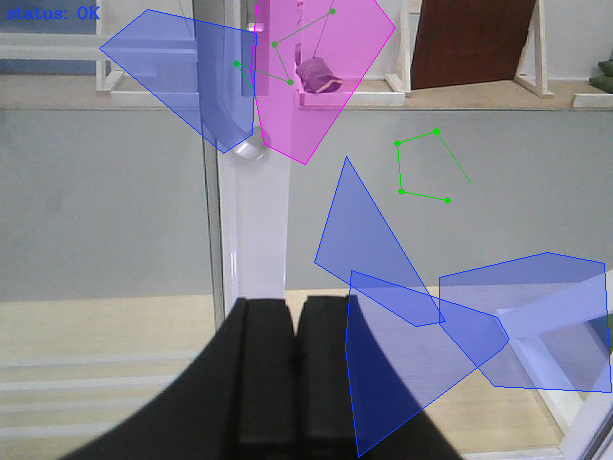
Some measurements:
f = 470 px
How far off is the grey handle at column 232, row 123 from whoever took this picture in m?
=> roughly 0.42 metres
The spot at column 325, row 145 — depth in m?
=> roughly 2.31 metres
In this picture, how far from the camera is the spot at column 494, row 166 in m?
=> roughly 2.20 metres
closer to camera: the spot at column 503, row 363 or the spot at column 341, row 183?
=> the spot at column 503, row 363
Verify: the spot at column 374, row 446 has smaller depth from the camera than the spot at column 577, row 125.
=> yes
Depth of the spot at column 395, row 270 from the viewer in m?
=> roughly 1.51 metres
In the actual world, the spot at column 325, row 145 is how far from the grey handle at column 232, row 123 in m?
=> roughly 1.92 metres
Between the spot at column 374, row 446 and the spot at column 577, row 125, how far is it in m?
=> roughly 3.10 metres
